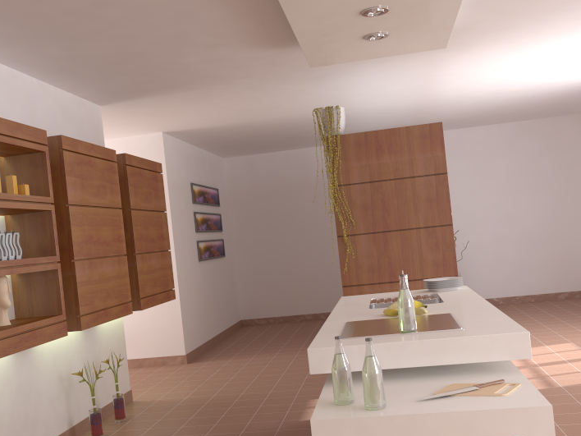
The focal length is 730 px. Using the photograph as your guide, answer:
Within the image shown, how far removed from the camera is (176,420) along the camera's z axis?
5187 millimetres

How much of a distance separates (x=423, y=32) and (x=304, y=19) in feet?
2.96

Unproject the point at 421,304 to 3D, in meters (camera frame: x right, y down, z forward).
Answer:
(0.64, 0.42, 3.58)

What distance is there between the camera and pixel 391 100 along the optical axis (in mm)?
7424

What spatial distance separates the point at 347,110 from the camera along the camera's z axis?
7.72 meters

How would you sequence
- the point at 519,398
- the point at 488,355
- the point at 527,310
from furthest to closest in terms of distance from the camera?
the point at 527,310 > the point at 488,355 > the point at 519,398

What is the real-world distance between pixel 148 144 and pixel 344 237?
2.97m

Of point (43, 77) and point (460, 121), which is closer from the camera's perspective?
point (43, 77)

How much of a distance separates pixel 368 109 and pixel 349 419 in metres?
5.85

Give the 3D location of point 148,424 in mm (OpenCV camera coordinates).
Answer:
(-1022, 1485, 5142)

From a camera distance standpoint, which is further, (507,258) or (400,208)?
(507,258)

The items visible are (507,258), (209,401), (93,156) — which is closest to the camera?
(93,156)

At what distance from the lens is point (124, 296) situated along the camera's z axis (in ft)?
16.8

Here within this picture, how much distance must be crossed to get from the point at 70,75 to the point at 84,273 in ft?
4.70

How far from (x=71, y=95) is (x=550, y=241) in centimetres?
709

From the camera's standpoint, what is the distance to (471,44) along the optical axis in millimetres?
5438

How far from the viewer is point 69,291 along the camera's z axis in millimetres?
4377

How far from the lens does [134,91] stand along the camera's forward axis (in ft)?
18.7

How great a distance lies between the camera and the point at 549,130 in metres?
10.2

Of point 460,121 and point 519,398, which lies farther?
point 460,121

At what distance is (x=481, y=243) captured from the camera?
404 inches

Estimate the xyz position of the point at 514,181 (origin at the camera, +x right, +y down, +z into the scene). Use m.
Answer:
(3.09, -0.51, 10.21)

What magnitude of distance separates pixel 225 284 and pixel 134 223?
14.8 ft
